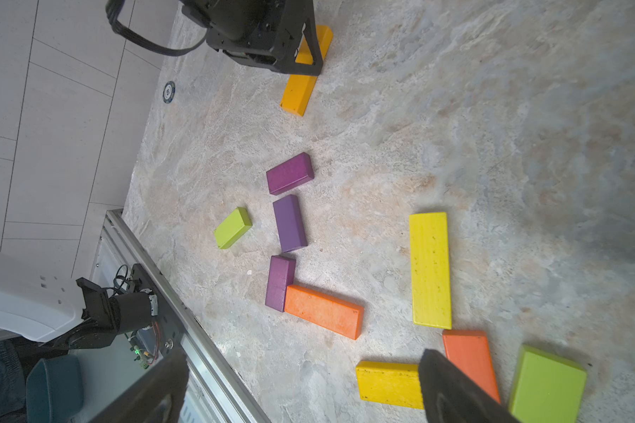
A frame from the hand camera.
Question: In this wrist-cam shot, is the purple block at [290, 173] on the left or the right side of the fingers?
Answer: left

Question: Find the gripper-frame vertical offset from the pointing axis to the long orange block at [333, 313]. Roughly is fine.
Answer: down: 10 centimetres

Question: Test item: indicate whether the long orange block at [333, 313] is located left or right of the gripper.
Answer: right

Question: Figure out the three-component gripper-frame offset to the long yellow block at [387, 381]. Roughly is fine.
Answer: right: 8 centimetres, down: 13 centimetres, forward: 7 centimetres

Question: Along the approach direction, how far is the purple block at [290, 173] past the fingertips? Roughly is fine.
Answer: 22 centimetres

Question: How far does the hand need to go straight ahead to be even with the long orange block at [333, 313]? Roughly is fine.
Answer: 12 centimetres

